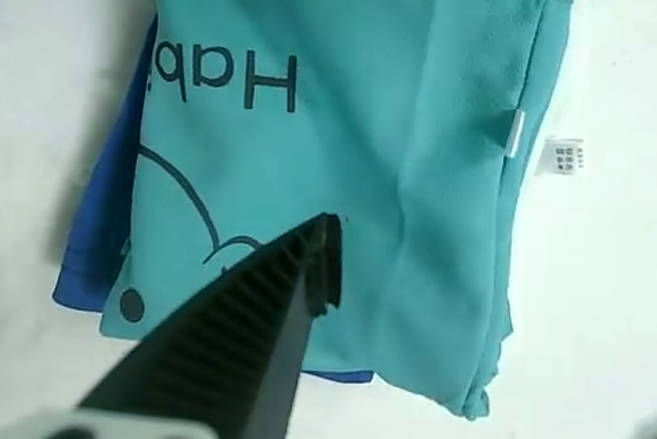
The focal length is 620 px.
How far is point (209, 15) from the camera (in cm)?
19.6
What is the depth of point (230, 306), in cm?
10.3
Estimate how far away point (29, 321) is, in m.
0.243
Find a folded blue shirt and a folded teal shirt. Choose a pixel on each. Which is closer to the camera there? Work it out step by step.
Folded blue shirt: pixel (98, 240), depth ≈ 22.2 cm
Folded teal shirt: pixel (382, 100), depth ≈ 19.7 cm
Comparison: 19.7 < 22.2
Answer: folded teal shirt
